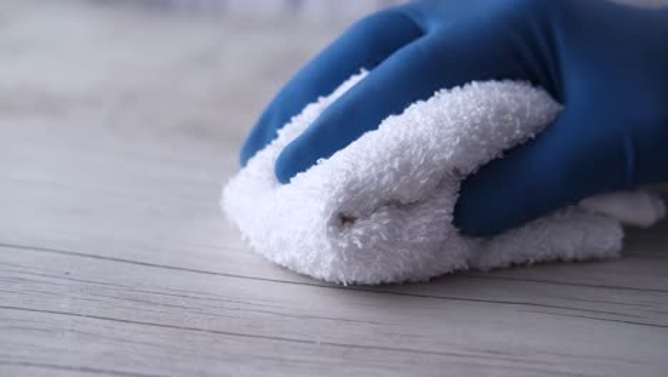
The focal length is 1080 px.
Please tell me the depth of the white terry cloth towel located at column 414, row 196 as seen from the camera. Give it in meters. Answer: approx. 0.421 m
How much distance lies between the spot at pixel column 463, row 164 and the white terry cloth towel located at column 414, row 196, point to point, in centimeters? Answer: approx. 2.6 cm
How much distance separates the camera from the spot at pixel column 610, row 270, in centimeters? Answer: approx. 46.1 cm
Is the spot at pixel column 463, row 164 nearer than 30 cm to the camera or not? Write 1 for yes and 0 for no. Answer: 0
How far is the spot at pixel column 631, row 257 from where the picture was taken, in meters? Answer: approx. 0.475 m
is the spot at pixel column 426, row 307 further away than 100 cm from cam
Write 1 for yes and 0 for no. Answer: 0
